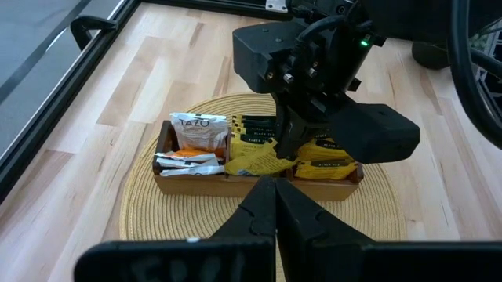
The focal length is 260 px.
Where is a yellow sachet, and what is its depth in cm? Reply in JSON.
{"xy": [335, 169], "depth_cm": 28.9}
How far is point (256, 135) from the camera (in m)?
0.296
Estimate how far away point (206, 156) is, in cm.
26.7
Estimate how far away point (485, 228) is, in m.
0.340
